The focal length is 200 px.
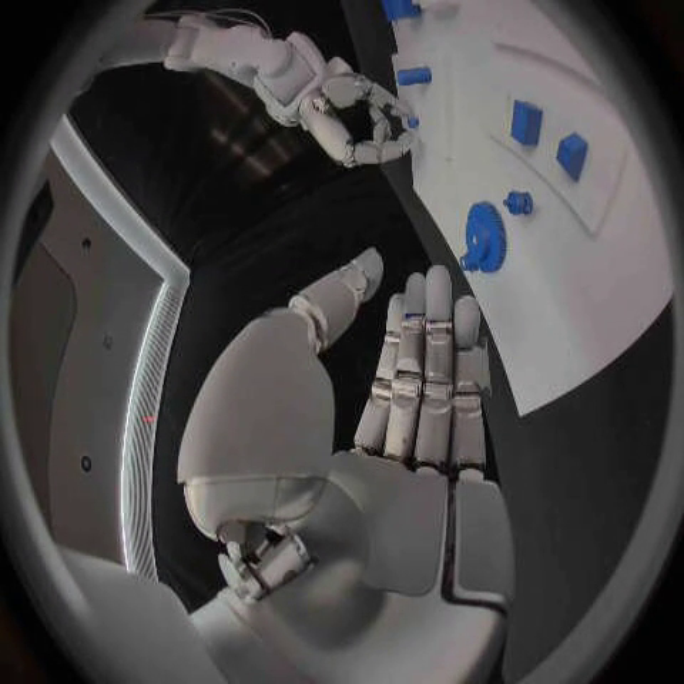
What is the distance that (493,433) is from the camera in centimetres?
27.0

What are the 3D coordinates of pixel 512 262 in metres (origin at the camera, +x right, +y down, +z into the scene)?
(0.160, -0.062, 0.142)

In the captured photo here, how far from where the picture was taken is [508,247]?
142mm

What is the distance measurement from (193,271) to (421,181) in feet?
5.791

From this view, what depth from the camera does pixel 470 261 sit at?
19.0cm

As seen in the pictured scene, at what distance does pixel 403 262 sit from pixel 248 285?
2.692 feet

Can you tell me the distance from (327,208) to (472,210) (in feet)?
3.227

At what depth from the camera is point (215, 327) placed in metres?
1.010

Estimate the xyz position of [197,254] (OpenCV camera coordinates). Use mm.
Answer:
(-1154, -551, 1210)

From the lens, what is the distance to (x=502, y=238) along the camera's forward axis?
141 millimetres

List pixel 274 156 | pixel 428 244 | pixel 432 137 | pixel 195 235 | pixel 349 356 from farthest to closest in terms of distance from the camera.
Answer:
pixel 195 235, pixel 274 156, pixel 349 356, pixel 428 244, pixel 432 137

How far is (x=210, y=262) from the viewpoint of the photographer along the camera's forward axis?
1240 millimetres

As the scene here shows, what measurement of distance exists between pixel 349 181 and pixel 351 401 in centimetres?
99.4

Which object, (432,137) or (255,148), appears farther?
(255,148)

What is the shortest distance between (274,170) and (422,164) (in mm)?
1004

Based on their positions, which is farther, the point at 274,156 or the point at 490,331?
the point at 274,156

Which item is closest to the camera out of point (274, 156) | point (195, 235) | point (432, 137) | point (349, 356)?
point (432, 137)

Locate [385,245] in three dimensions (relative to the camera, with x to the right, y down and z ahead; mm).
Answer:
(174, -342, 815)

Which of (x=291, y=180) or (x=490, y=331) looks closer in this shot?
(x=490, y=331)

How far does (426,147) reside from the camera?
22.3 cm

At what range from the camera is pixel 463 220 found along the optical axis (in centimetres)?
20.5

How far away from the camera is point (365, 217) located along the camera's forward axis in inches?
35.42

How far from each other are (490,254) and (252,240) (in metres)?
1.301
